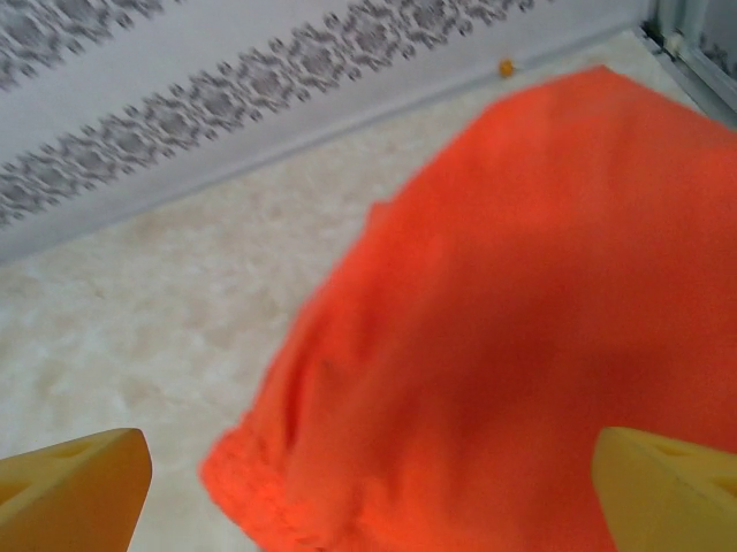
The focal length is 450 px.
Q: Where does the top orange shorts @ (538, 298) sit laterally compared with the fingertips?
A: right: 0.068 m
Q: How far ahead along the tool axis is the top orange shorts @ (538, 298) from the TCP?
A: 0.092 m
